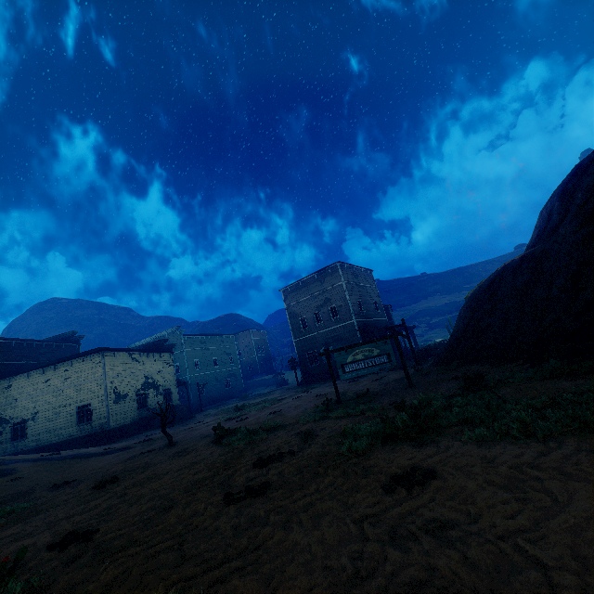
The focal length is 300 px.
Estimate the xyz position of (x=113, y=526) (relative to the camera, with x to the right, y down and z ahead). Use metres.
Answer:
(-3.02, 3.78, 4.89)

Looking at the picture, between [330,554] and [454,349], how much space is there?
12.8m

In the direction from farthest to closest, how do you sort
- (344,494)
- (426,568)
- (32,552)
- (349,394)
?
(349,394) → (32,552) → (344,494) → (426,568)

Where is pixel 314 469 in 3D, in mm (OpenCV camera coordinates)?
(303, 3034, 5234)

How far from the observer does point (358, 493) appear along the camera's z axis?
12.8 feet

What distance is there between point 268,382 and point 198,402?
16.8 m

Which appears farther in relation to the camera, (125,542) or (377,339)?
(377,339)

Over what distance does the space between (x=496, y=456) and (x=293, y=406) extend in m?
12.2

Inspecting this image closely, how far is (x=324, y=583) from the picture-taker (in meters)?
2.43

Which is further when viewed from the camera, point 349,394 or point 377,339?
point 349,394

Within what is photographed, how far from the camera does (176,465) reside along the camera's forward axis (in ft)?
27.8

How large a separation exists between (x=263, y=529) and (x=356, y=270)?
3084 cm

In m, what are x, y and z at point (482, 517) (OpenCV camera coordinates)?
(1.74, 2.07, 2.78)

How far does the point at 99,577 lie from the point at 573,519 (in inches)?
193

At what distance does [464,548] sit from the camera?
2436 millimetres

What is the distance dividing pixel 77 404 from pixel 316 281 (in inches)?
923

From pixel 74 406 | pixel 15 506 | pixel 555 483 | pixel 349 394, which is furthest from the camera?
pixel 74 406

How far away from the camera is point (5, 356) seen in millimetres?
27594

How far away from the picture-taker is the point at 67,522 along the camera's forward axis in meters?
5.82

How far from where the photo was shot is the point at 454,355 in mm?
13406

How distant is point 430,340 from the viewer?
7144 centimetres

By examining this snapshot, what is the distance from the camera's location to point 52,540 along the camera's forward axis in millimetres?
5035

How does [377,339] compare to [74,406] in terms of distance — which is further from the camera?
[74,406]
